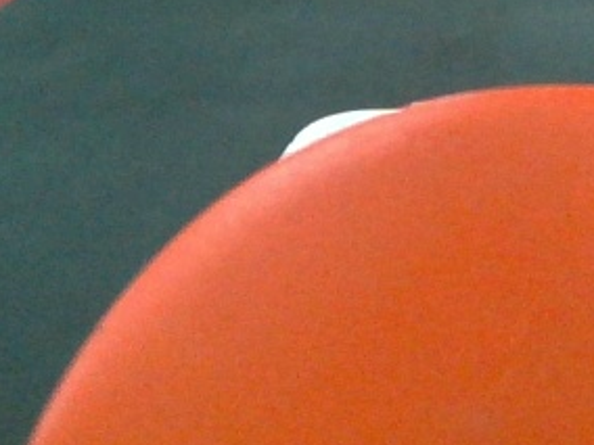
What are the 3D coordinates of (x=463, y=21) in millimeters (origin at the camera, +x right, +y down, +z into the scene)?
(170, -206, 845)

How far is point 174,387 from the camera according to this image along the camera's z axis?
68 millimetres

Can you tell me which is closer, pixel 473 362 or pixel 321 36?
pixel 473 362

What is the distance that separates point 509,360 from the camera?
6.3 centimetres

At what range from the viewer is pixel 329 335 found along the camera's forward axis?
67 millimetres

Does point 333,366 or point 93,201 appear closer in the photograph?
point 333,366

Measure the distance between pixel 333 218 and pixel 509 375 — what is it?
0.071ft

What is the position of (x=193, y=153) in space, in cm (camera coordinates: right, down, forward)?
(-7.8, -5.3, 65.5)

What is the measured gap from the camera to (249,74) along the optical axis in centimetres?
77.6

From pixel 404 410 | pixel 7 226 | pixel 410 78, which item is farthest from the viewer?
pixel 410 78

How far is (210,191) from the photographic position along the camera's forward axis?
606 mm

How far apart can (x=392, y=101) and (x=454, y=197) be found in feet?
2.099

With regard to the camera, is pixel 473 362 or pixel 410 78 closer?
pixel 473 362

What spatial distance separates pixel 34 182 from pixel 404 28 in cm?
40.1

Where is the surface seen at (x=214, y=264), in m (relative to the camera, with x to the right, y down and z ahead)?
(-0.007, 0.004, 0.075)

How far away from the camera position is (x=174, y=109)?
726 millimetres

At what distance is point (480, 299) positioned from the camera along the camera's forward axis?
0.067 metres

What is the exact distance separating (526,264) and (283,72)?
72.1 centimetres

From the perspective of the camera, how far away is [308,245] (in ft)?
0.242

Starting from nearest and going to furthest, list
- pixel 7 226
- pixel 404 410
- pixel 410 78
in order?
pixel 404 410
pixel 7 226
pixel 410 78

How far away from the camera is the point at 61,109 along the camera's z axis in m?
0.744

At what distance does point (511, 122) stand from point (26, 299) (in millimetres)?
474
